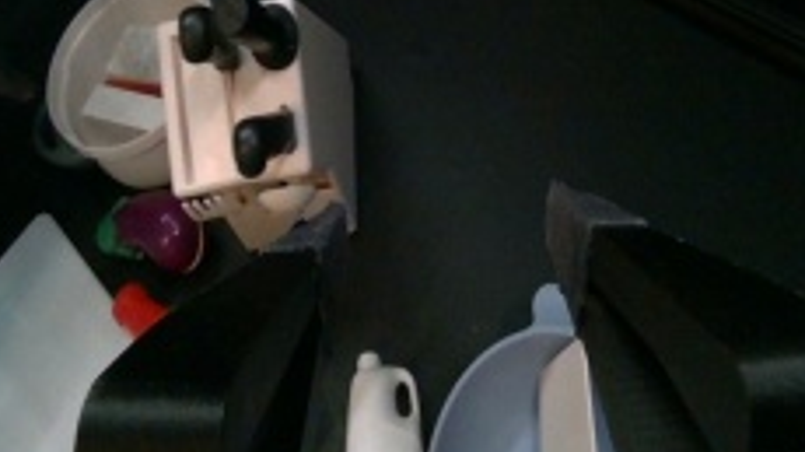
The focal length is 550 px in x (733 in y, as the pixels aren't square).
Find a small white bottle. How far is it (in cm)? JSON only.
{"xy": [383, 450], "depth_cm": 29.7}
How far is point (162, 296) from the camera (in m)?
0.368
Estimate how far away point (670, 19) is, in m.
0.410
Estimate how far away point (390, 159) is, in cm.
39.5
